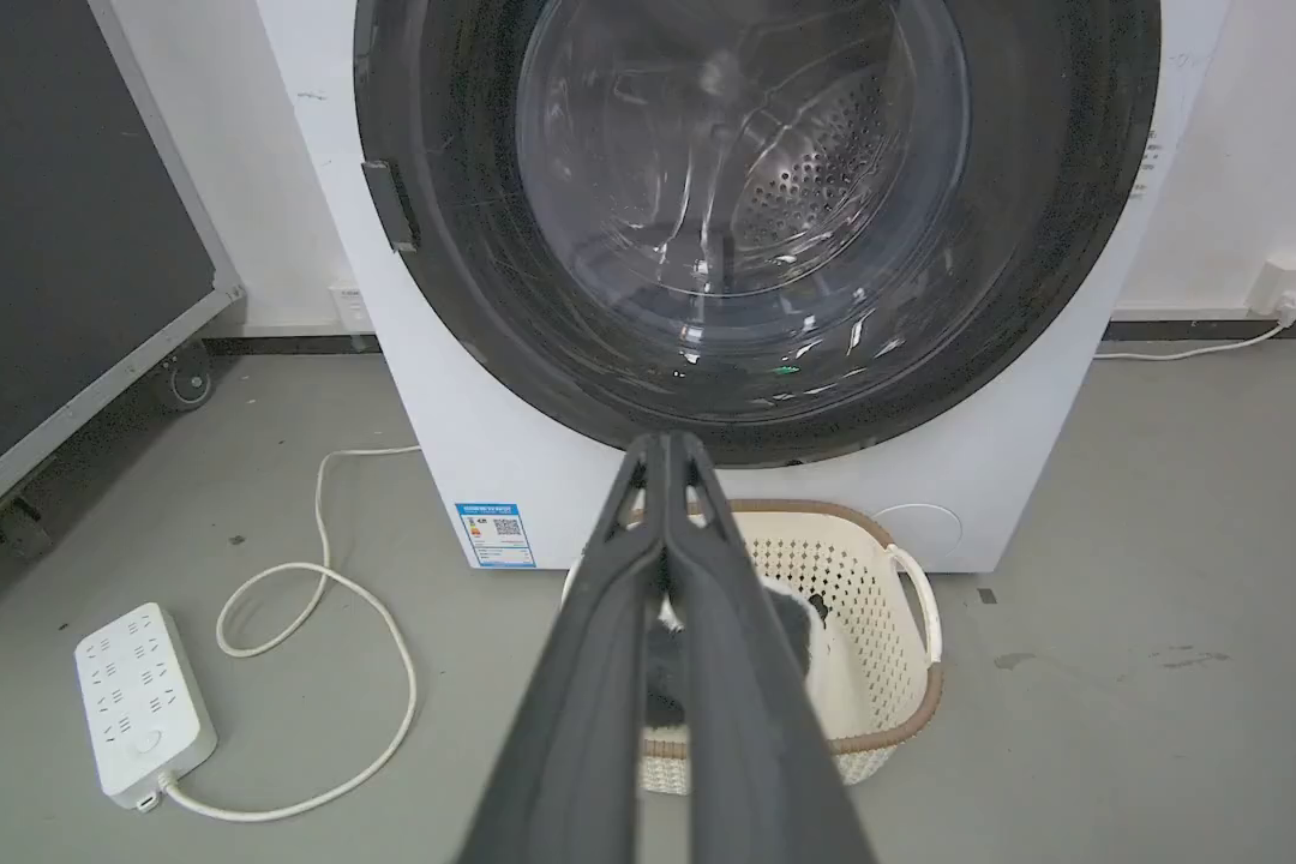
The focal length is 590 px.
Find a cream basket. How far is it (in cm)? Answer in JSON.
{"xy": [816, 544], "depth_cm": 60.3}
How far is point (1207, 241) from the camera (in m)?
0.94
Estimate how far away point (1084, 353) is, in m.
0.48
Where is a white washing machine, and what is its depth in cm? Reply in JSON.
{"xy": [742, 220], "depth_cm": 46.6}
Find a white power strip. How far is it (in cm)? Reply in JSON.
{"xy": [144, 709], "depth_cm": 58.3}
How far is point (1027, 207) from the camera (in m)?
0.37
